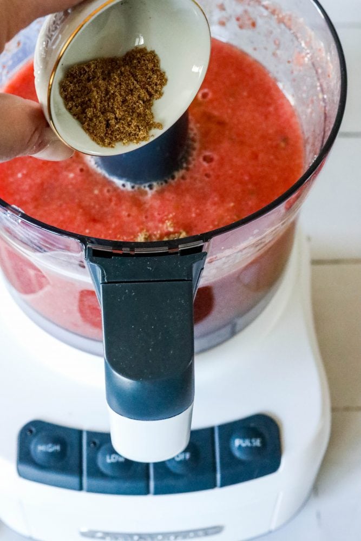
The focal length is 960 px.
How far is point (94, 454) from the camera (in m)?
0.495
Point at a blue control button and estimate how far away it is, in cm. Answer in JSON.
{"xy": [50, 455], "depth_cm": 49.1}
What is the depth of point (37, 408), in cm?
50.3
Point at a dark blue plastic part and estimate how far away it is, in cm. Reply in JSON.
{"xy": [140, 479], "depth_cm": 49.3}
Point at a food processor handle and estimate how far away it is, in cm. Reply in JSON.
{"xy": [148, 347], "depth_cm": 38.5}
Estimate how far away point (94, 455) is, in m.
0.495
